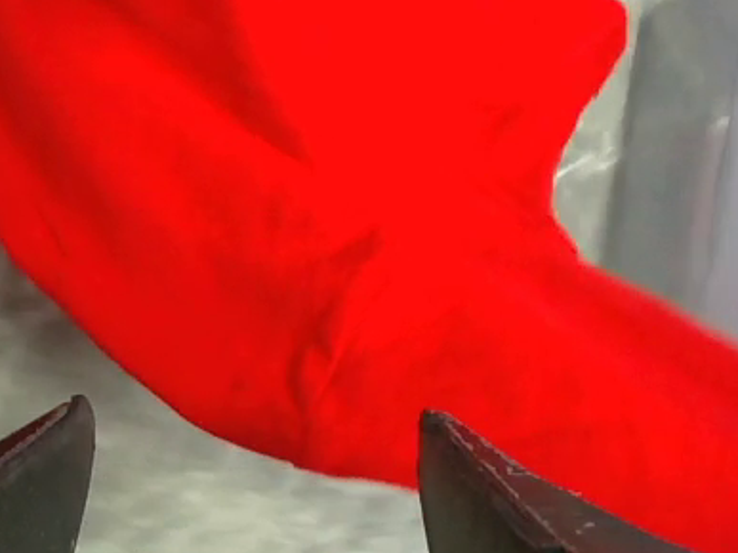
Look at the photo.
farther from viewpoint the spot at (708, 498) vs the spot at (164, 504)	The spot at (164, 504)
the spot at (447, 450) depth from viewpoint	5in
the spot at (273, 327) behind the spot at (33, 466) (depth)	4in
